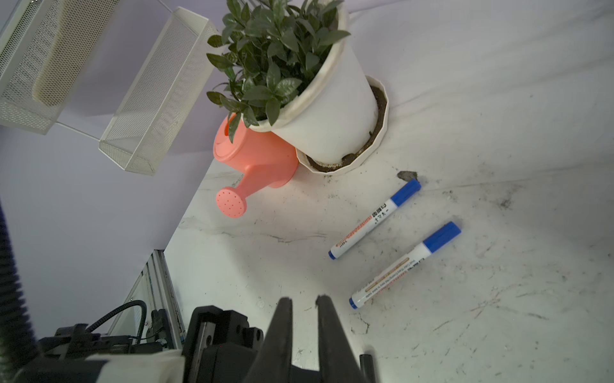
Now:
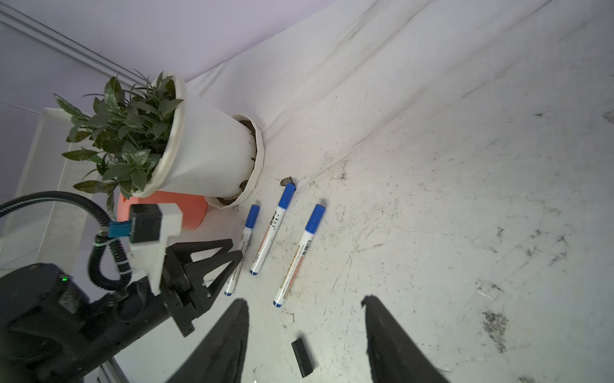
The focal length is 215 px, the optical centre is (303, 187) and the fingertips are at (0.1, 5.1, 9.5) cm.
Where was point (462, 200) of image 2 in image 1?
out of view
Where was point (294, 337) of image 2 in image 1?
[362, 349]
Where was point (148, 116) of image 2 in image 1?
[303, 42]
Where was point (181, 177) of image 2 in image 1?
[303, 125]
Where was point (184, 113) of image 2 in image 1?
[342, 51]
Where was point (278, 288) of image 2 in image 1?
[360, 289]
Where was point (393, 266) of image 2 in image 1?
[556, 356]
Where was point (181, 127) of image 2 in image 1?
[333, 67]
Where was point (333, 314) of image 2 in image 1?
[426, 357]
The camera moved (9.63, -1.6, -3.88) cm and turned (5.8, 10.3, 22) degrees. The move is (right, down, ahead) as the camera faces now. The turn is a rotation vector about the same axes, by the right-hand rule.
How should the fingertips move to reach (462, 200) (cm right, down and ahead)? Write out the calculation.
Same point in image 1: out of view, so can't triangulate
Estimated depth ≈ 19.9 cm
Right of the camera = (x − centre x) × depth ÷ focal length = (462 − 303) × 19.9 ÷ 215 = 14.7 cm
Down from the camera = (y − centre y) × depth ÷ focal length = (200 − 187) × 19.9 ÷ 215 = 1.2 cm
From the fingertips = (right, down, depth) − fingertips = (14.7, 1.2, 19.9) − (0.1, 5.1, 9.5) = (14.6, -3.9, 10.4) cm
Between the fingers? no
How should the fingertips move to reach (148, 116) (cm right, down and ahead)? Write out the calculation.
Same point in image 1: (303, 42)
Lens distortion: small
With the camera's turn undone = (303, 42) rotated by (-5.8, -10.3, -22) degrees = (216, 84)
Disparity in x = 216 − 148 = 68 px
Pixels from centre = 216 − 303 = -87 px
Depth = (focal length × move right − pixels from centre × move ahead) ÷ disparity = (215 × 9.63 − (-87) × (-3.88)) ÷ 68 = (2070.45 − 337.56) ÷ 68 = 1732.89 ÷ 68 = 25.5 cm
Right of the camera ≈ -18.3 cm
Down from the camera ≈ -7.7 cm
From the fingertips = (right, down, depth) − fingertips = (-18.3, -7.7, 25.5) − (0.1, 5.1, 9.5) = (-18.4, -12.8, 16.0) cm
Between the fingers? no
